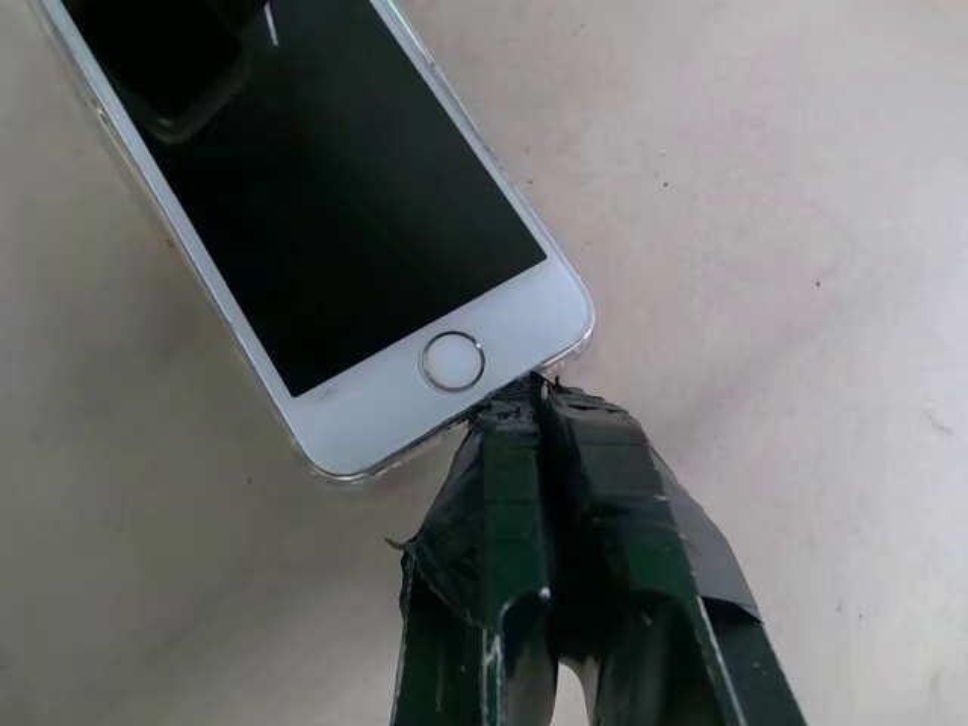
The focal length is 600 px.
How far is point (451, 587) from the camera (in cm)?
5.9
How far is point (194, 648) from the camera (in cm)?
9.2
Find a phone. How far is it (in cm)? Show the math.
Location: (387, 283)
Opposite edges: (184, 250), (448, 89)
Size in pixels = √((448 − 184)² + (250 − 89)²) = 309 px
Physical size ≈ 5.8 cm
Depth = focal length × physical size / size in pixels = 600 × 5.8 / 309 = 11.3 cm
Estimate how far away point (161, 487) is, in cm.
9.7
